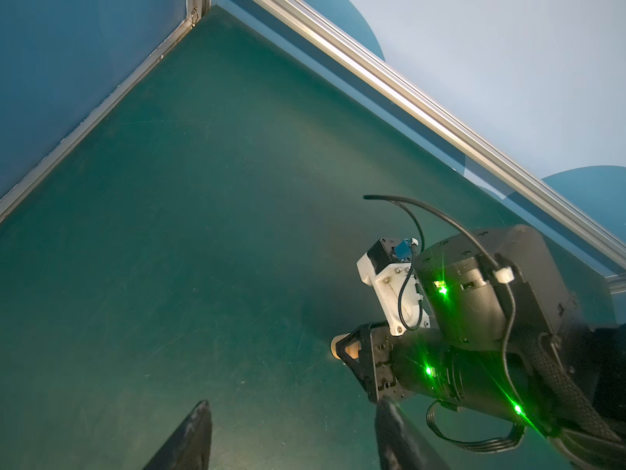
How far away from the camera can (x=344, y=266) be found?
1.321ft

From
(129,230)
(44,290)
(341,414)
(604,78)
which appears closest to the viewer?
(44,290)

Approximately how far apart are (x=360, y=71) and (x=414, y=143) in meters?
0.197

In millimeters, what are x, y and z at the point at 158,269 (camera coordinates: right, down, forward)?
(-181, 38, 292)

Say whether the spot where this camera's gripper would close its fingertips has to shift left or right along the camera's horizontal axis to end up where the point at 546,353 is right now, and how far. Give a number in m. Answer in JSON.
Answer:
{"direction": "right", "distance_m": 0.123}

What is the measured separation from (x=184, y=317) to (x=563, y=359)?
310 mm

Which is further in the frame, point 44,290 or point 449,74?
point 449,74

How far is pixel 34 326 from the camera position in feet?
0.741

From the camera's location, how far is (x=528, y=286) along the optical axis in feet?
0.449

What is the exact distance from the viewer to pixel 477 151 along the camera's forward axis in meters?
0.560

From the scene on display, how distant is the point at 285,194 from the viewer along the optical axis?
1.334ft

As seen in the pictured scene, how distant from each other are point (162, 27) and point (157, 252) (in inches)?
14.13

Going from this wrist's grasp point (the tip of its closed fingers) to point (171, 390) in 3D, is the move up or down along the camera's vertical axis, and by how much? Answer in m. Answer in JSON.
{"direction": "down", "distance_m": 0.092}

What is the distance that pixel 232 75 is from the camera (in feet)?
1.496

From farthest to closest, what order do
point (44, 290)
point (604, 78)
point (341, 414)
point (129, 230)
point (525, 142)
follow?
point (525, 142)
point (604, 78)
point (341, 414)
point (129, 230)
point (44, 290)

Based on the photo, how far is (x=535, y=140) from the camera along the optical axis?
564mm

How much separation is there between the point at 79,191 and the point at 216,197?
5.99 inches

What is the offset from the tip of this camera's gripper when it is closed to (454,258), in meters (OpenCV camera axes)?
(0.091, -0.045, 0.073)

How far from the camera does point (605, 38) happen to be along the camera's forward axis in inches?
17.32

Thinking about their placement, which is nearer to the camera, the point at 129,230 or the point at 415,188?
the point at 129,230

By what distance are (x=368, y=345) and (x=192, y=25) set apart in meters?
0.542

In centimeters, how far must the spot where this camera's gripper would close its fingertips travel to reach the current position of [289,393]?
24.3

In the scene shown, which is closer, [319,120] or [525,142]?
[319,120]

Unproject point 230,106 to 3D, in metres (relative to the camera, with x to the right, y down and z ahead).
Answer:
(-0.134, -0.188, 0.428)

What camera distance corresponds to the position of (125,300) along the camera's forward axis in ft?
0.872

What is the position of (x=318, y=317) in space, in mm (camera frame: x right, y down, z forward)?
(6, 107, 353)

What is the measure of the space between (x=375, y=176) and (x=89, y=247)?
17.63 inches
